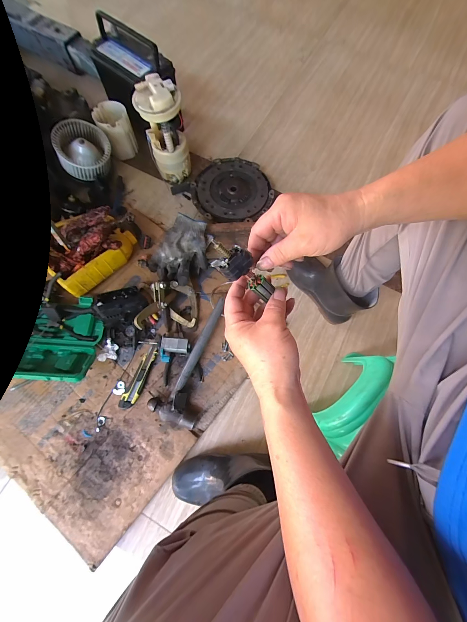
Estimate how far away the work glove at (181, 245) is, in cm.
70.9
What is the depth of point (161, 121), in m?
0.700
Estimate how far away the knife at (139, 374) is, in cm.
65.0
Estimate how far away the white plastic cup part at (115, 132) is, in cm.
83.5
